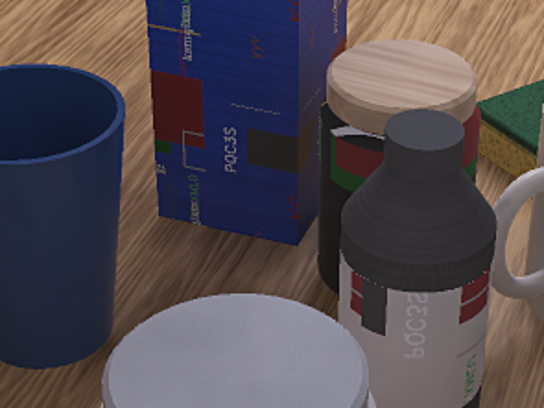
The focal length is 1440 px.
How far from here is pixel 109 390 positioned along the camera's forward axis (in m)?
0.413

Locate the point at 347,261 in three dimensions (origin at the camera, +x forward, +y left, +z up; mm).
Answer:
(556, -29, -22)

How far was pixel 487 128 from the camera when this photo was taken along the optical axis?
0.758 metres

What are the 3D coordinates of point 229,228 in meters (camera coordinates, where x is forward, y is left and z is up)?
(0.712, 0.020, -0.012)

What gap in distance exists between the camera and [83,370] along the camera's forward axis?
2.067 ft

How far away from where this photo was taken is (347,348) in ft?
1.399

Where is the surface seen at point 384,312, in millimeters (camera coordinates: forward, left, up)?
(551, -43, -42)

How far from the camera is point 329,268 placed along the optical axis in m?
0.660

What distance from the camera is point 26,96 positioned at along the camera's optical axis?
629 millimetres

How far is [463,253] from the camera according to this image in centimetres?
53.7

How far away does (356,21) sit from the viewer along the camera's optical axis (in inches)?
35.61

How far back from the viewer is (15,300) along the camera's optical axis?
60.5 cm
